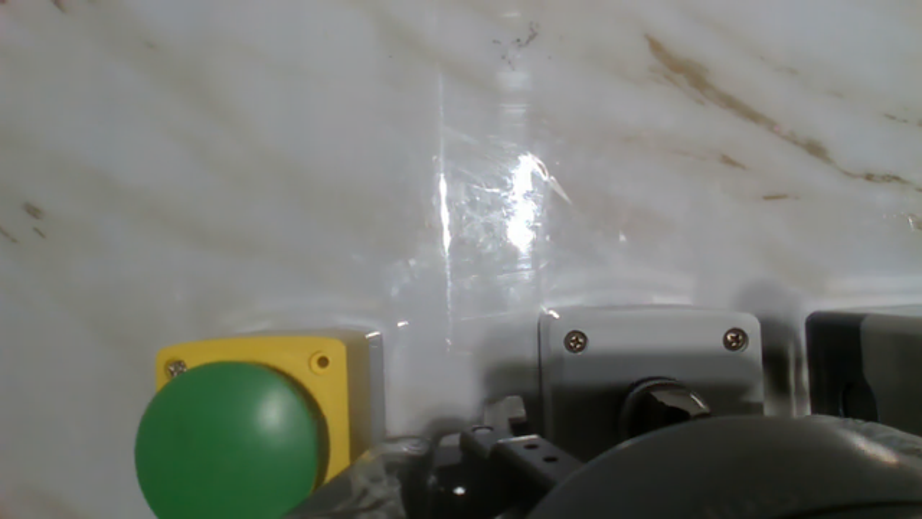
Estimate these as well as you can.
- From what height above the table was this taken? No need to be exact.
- 30 cm
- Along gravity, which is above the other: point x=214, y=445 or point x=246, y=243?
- Point x=214, y=445
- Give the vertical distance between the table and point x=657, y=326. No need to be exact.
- 7 cm
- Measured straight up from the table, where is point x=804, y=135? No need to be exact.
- 0 cm
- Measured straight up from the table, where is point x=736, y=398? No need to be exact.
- 7 cm
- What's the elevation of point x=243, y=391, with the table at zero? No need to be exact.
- 8 cm
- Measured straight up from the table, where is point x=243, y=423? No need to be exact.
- 9 cm
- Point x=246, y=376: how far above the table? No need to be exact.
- 8 cm
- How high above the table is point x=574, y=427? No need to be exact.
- 7 cm
